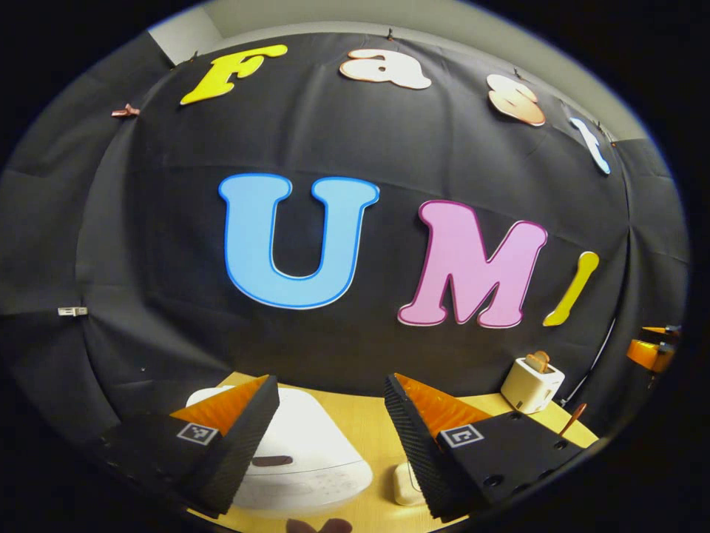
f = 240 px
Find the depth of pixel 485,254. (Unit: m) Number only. 0.460
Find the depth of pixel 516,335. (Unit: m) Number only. 0.519
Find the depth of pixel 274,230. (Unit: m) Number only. 0.453
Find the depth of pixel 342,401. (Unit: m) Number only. 0.592
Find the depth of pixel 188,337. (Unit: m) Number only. 0.519
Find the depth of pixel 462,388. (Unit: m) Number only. 0.574
